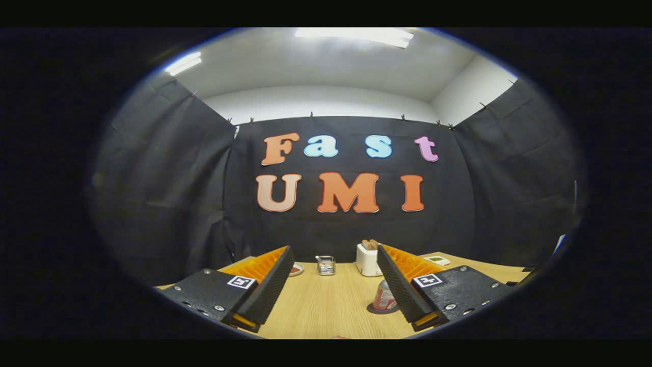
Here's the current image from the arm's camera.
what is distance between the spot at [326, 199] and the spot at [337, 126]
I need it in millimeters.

637

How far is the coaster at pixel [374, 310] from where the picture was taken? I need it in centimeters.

38.0

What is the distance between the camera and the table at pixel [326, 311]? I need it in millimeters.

402

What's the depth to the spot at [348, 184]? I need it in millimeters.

1088

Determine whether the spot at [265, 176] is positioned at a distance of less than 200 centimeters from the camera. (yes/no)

Yes

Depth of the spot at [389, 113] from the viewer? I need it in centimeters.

159.0

